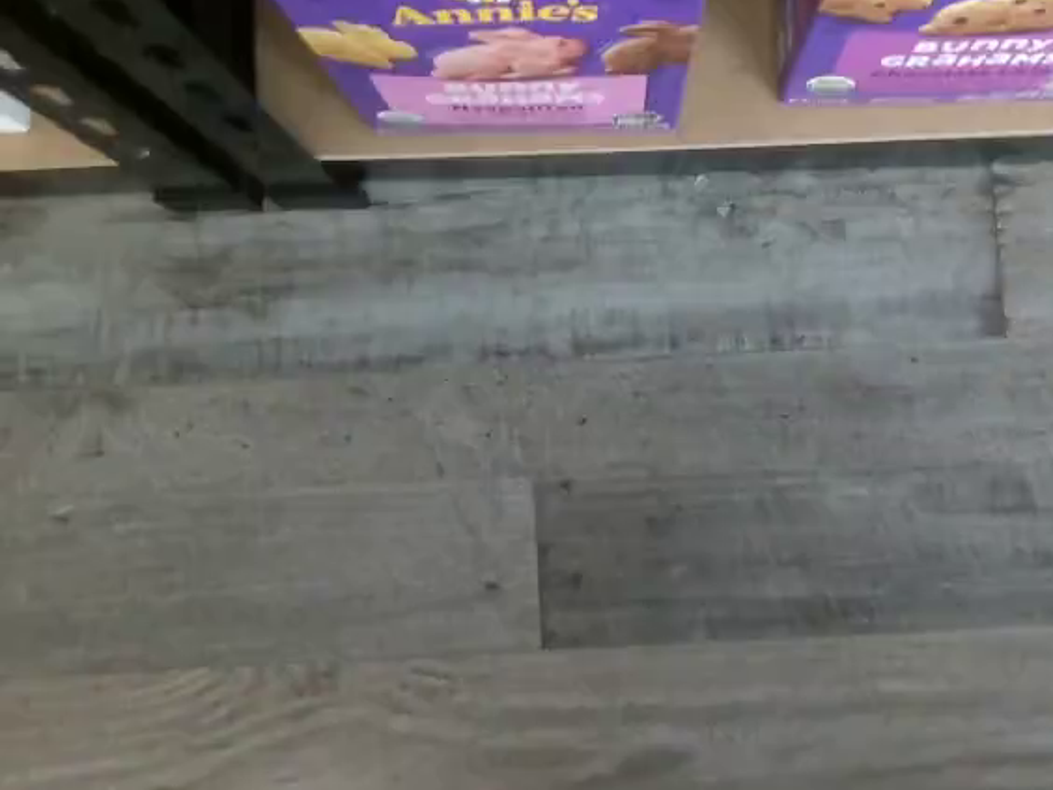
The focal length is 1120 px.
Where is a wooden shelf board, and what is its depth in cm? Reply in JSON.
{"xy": [732, 111], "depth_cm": 51.0}
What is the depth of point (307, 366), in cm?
57.5
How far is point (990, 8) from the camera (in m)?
0.404
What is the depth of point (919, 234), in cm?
57.3
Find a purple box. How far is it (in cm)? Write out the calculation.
Location: (445, 23)
Edge pixels: (295, 25), (697, 25)
Span in pixels = 697 − 295 = 402 px
Physical span ≈ 13.4 cm
Distance = focal length × physical span ÷ span in pixels = 1120 × 13.4 ÷ 402 = 37.3 cm
